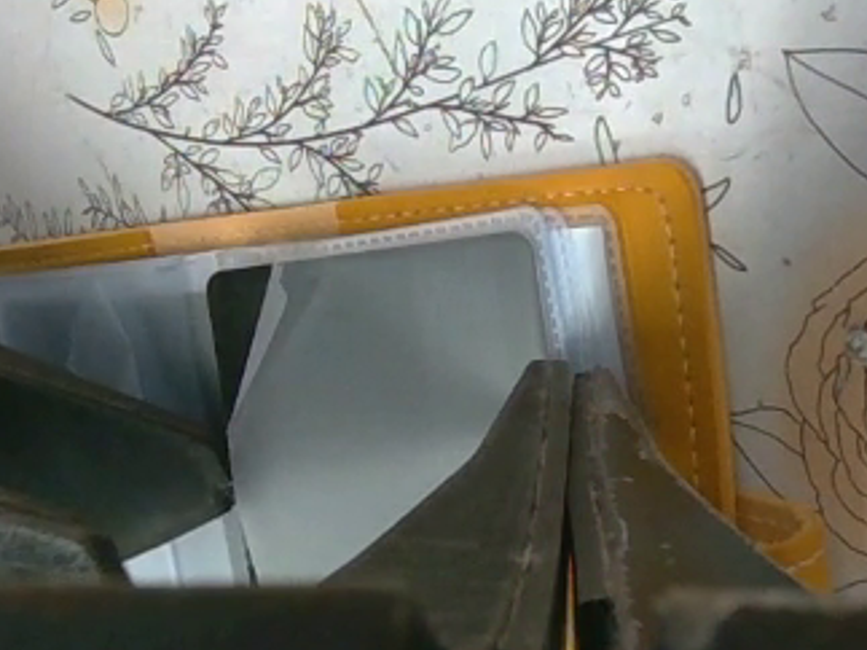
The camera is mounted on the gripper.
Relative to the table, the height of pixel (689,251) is 0.0 centimetres.
